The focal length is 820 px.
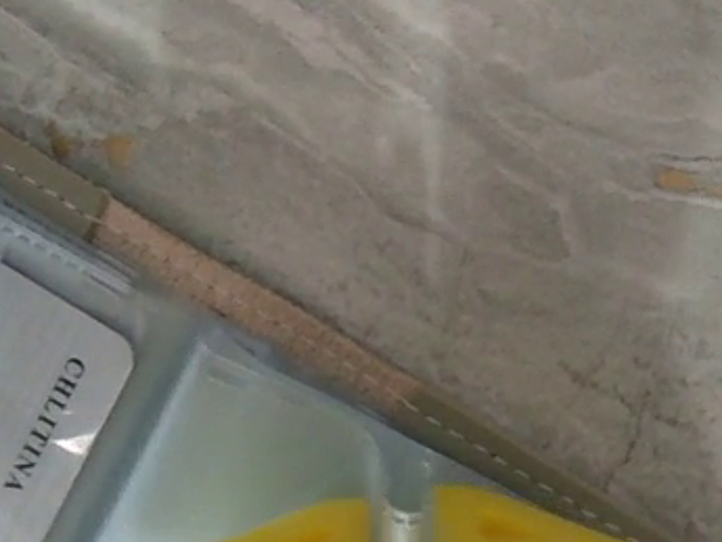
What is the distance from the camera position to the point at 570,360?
0.321 ft

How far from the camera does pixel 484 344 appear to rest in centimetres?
9.9

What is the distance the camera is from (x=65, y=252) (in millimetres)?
105

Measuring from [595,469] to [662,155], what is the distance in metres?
0.04

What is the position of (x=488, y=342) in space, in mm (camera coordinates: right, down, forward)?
(15, 8, 99)

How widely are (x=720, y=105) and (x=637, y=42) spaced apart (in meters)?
0.01

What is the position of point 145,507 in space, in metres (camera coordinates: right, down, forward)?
(-0.027, 0.029, 0.104)

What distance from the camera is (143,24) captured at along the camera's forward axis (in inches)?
3.93

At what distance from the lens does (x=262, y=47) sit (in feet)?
0.32

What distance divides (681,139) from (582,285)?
0.02 metres

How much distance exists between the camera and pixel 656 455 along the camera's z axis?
0.10 meters

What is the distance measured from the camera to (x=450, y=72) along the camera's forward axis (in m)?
0.10

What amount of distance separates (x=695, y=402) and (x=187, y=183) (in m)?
0.07

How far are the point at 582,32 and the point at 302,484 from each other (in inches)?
2.50

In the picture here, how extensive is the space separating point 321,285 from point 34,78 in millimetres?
45

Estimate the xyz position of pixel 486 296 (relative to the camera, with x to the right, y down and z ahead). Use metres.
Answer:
(0.015, 0.003, 0.098)

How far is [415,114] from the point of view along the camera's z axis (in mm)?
96

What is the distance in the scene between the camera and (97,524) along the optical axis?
10.5cm
